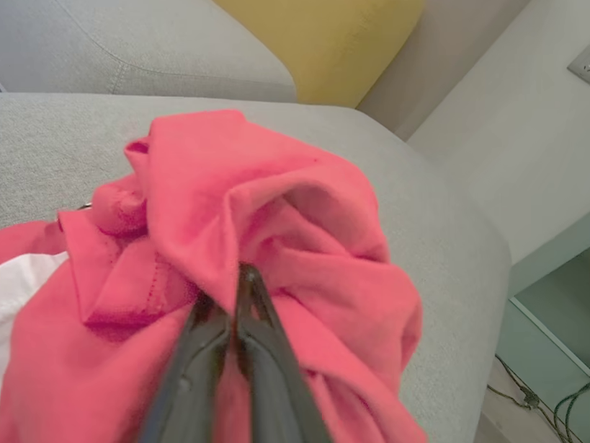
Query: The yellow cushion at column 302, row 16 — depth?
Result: About 89.9cm.
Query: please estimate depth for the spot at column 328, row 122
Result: Close to 62.0cm.
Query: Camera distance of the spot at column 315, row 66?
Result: I'd estimate 90.4cm.
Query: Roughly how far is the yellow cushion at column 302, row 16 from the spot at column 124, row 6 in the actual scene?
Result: That's roughly 46.6cm.
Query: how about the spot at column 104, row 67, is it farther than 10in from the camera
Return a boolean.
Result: true
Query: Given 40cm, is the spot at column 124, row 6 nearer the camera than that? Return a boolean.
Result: false
